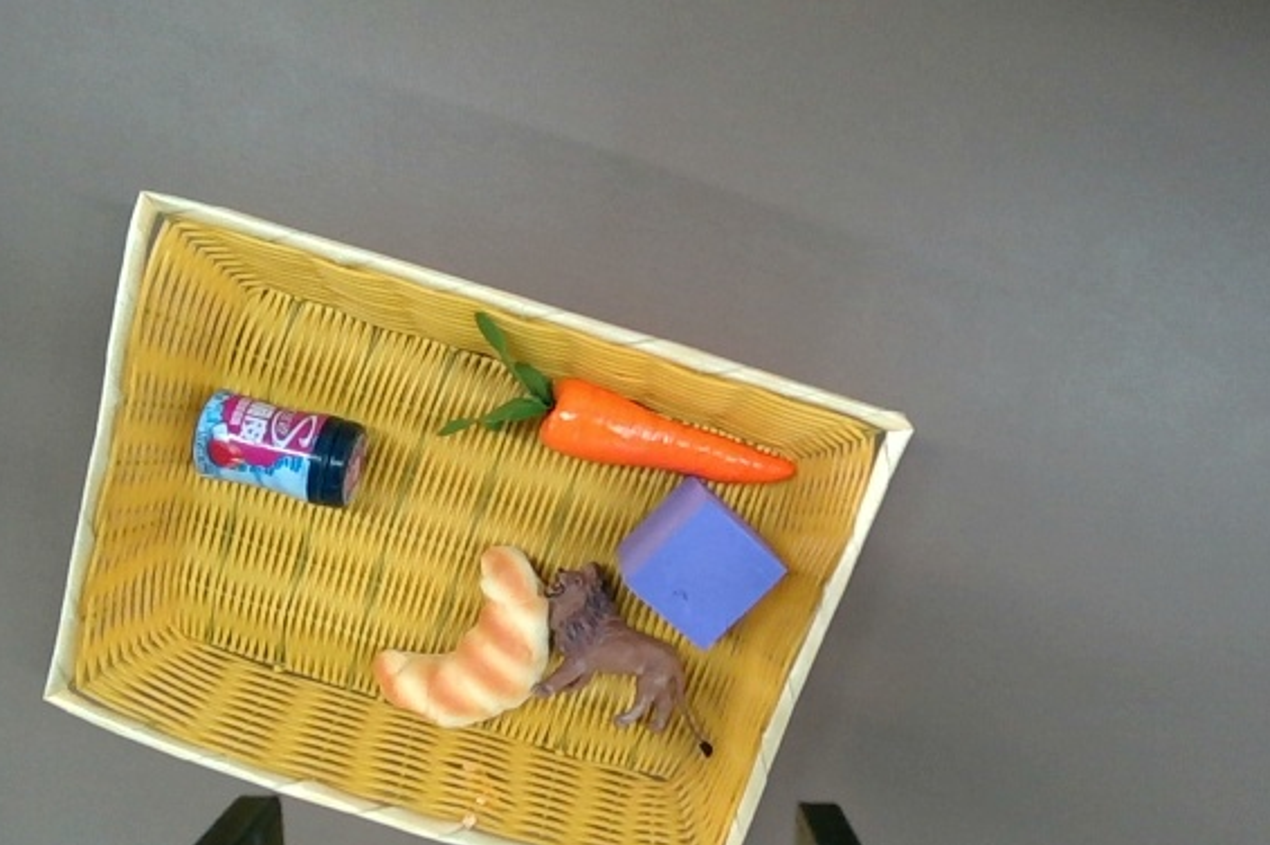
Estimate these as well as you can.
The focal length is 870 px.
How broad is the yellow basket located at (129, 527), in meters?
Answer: approx. 0.380 m
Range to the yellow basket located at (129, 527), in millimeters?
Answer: approx. 467 mm
